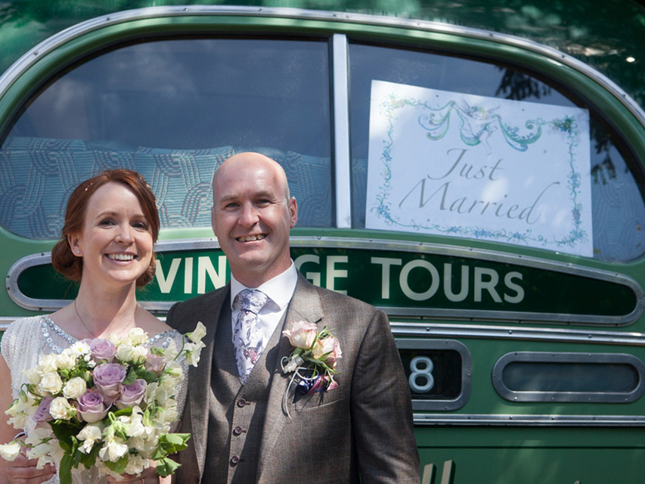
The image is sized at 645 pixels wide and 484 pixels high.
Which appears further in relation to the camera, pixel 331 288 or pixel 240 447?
pixel 331 288

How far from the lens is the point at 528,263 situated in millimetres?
2780

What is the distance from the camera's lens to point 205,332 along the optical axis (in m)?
1.92

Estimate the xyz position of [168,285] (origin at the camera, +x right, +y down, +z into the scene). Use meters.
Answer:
(-0.58, 0.16, 2.59)

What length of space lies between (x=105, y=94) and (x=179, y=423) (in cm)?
140

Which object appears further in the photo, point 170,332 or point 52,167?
point 52,167

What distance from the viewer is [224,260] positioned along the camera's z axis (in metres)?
2.63

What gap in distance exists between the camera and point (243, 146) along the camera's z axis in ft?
9.32

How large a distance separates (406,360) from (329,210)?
0.67 metres

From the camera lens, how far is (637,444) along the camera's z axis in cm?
278

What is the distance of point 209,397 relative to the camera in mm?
2015

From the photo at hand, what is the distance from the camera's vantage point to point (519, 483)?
2.69 metres

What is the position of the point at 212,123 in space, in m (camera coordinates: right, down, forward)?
(-0.45, -0.49, 2.83)

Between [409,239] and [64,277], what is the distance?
1.31 metres

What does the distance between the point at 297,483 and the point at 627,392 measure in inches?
60.8

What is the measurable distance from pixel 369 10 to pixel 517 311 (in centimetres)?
141

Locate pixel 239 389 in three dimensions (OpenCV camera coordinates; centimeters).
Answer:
(-24, 43, 201)

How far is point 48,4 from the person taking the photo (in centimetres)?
276

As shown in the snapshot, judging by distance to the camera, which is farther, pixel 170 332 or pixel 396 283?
pixel 396 283

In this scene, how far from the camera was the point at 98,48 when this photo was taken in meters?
2.79

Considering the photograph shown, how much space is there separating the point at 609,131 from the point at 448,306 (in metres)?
1.15
